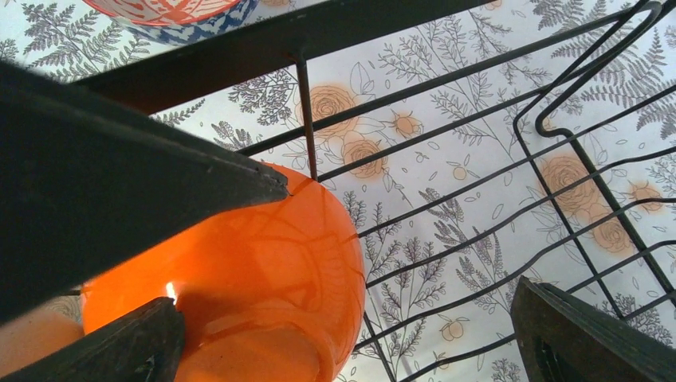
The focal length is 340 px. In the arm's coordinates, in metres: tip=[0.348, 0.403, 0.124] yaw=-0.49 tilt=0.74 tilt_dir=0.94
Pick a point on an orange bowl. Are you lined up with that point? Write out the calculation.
Orange bowl: pixel (240, 278)
Where the gripper would land if lowered vertically: (339, 312)
Gap right in the image ≈ -0.031 m
Gap up in the image ≈ 0.009 m
Image right, in the arm's axes = (cos(yaw), sin(yaw)) = (cos(-0.49), sin(-0.49)) = (0.882, -0.471)
Image up, in the arm's axes = (-sin(yaw), cos(yaw)) = (0.471, 0.882)
Move = gap right × image right + gap up × image up = -0.031 × (0.882, -0.471) + 0.009 × (0.471, 0.882) = (-0.023, 0.023) m
Goal = tip + move = (0.348, 0.403) + (-0.023, 0.023) = (0.325, 0.426) m
Length of the move = √((-0.023)² + 0.023²) = 0.033 m
Lined up (within 0.02 m)? 0.033 ≥ 0.02, so no
